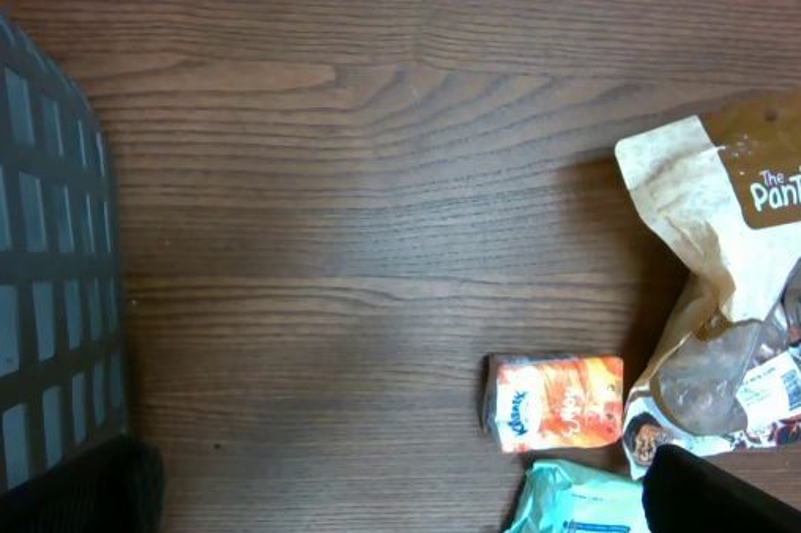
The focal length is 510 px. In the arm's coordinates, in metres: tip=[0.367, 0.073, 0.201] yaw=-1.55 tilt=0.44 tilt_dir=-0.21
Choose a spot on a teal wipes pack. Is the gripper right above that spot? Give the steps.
Teal wipes pack: at (577, 529)
Spot straight below the gripper: (359, 333)
Offset right in the picture ≈ 0.126 m
Offset up in the picture ≈ -0.112 m
Picture right, in the arm's axes = (cos(yaw), sin(yaw)) = (cos(-1.55), sin(-1.55)) = (0.021, -1.000)
Picture up, in the arm's axes = (-sin(yaw), cos(yaw)) = (1.000, 0.021)
Move = offset right × picture right + offset up × picture up = 0.126 × (0.021, -1.000) + (-0.112) × (1.000, 0.021) = (-0.109, -0.128) m
New position = tip + move = (0.367, 0.073) + (-0.109, -0.128) = (0.258, -0.055) m
Length of the move = √((-0.109)² + (-0.128)²) = 0.168 m
Lined up (within 0.02 m)? 0.168 ≥ 0.02, so no
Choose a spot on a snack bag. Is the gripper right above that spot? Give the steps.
Snack bag: at (552, 393)
Spot straight below the gripper: (359, 333)
Offset right in the picture ≈ 0.108 m
Offset up in the picture ≈ -0.031 m
Picture right, in the arm's axes = (cos(yaw), sin(yaw)) = (cos(-1.55), sin(-1.55)) = (0.021, -1.000)
Picture up, in the arm's axes = (-sin(yaw), cos(yaw)) = (1.000, 0.021)
Move = offset right × picture right + offset up × picture up = 0.108 × (0.021, -1.000) + (-0.031) × (1.000, 0.021) = (-0.029, -0.109) m
New position = tip + move = (0.367, 0.073) + (-0.029, -0.109) = (0.338, -0.036) m
Length of the move = √((-0.029)² + (-0.109)²) = 0.113 m
Lined up (within 0.02 m)? 0.113 ≥ 0.02, so no
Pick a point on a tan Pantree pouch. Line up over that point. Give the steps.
Tan Pantree pouch: at (741, 174)
Spot straight below the gripper: (359, 333)
Offset right in the picture ≈ 0.183 m
Offset up in the picture ≈ 0.085 m
Picture right, in the arm's axes = (cos(yaw), sin(yaw)) = (cos(-1.55), sin(-1.55)) = (0.021, -1.000)
Picture up, in the arm's axes = (-sin(yaw), cos(yaw)) = (1.000, 0.021)
Move = offset right × picture right + offset up × picture up = 0.183 × (0.021, -1.000) + 0.085 × (1.000, 0.021) = (0.089, -0.181) m
New position = tip + move = (0.367, 0.073) + (0.089, -0.181) = (0.456, -0.108) m
Length of the move = √(0.089² + (-0.181)²) = 0.202 m
Lined up before moving (within 0.02 m)? 0.202 ≥ 0.02, so no
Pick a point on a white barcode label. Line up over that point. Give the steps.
White barcode label: at (773, 395)
Spot straight below the gripper: (359, 333)
Offset right in the picture ≈ 0.246 m
Offset up in the picture ≈ -0.035 m
Picture right, in the arm's axes = (cos(yaw), sin(yaw)) = (cos(-1.55), sin(-1.55)) = (0.021, -1.000)
Picture up, in the arm's axes = (-sin(yaw), cos(yaw)) = (1.000, 0.021)
Move = offset right × picture right + offset up × picture up = 0.246 × (0.021, -1.000) + (-0.035) × (1.000, 0.021) = (-0.030, -0.247) m
New position = tip + move = (0.367, 0.073) + (-0.030, -0.247) = (0.337, -0.174) m
Length of the move = √((-0.030)² + (-0.247)²) = 0.249 m
Lined up before moving (within 0.02 m)? 0.249 ≥ 0.02, so no
